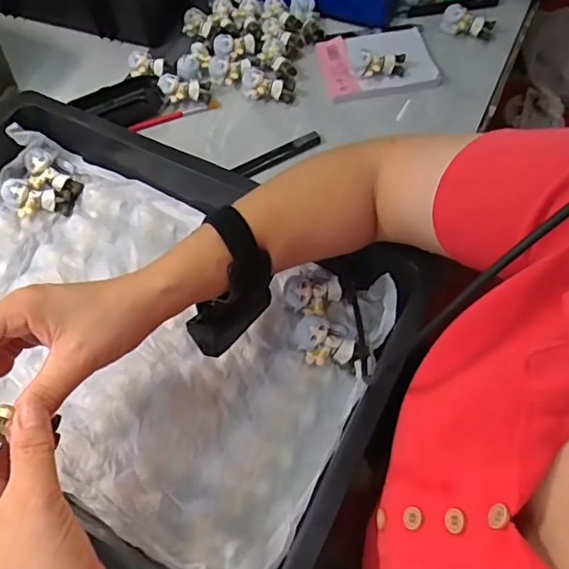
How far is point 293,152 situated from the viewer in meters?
0.55

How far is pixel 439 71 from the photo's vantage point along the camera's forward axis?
557 millimetres

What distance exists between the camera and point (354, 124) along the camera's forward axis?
558 millimetres

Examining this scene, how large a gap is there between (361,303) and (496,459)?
0.22 m

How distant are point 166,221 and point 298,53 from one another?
0.25 meters

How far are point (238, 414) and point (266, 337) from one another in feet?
0.23

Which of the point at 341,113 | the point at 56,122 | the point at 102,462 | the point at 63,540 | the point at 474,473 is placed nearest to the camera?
the point at 63,540

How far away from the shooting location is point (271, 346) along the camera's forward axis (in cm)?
44.5

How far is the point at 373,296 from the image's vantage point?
0.46 m

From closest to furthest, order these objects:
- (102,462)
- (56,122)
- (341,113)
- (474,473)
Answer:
(474,473)
(102,462)
(56,122)
(341,113)

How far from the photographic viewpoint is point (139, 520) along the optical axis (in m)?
0.38

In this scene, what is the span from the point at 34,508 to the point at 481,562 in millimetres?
204

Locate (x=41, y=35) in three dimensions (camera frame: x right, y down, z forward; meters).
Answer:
(-0.296, -0.304, 0.627)

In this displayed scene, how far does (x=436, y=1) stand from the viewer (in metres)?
0.58

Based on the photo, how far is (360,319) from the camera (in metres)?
0.45

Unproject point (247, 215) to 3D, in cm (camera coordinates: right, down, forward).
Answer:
(-2.6, -4.8, 36.2)

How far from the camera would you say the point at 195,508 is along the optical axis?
381 millimetres

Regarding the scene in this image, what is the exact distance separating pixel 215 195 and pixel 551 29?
2.110 ft

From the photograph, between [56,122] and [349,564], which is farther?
[349,564]

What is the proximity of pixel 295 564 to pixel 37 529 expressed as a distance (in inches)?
6.17

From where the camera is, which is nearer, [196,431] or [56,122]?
[196,431]

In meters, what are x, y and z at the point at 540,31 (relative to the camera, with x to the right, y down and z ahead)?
(0.384, -0.380, 0.795)

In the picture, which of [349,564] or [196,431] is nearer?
[196,431]
